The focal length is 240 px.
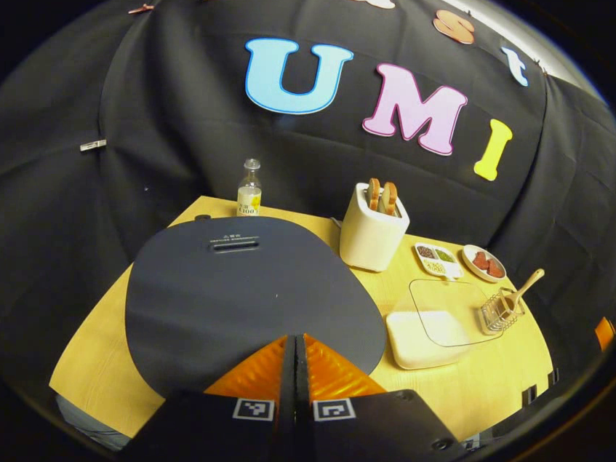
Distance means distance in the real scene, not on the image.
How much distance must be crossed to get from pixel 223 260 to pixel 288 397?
0.142 m

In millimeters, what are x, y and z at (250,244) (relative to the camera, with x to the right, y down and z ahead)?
(-54, 15, 212)

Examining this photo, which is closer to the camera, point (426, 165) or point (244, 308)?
point (244, 308)

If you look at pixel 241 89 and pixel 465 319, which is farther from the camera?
pixel 241 89

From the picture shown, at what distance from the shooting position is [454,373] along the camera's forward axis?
29.7 centimetres

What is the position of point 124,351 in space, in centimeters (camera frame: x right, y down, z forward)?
(-27.3, 20.9, 22.0)

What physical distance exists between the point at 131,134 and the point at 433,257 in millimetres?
1098

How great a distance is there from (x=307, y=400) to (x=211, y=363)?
77mm

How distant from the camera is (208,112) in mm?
589

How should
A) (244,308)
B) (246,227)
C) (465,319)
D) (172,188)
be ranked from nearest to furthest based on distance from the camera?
(244,308) → (246,227) → (465,319) → (172,188)

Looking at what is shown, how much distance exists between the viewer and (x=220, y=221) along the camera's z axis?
230 mm

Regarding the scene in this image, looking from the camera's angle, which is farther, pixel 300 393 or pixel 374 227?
pixel 374 227

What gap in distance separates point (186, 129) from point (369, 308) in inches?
29.67

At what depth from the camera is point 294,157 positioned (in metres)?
0.699

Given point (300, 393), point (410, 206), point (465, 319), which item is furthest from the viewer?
point (410, 206)

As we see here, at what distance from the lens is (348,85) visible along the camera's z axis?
22.89 inches

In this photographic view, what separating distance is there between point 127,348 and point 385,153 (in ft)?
2.847

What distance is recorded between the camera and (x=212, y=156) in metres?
0.666

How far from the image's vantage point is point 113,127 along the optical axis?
20.19 inches

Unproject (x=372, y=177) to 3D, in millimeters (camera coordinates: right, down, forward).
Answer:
(217, -206, 745)

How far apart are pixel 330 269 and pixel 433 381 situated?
1.136 ft

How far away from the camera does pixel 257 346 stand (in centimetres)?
13.5

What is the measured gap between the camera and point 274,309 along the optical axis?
0.162m
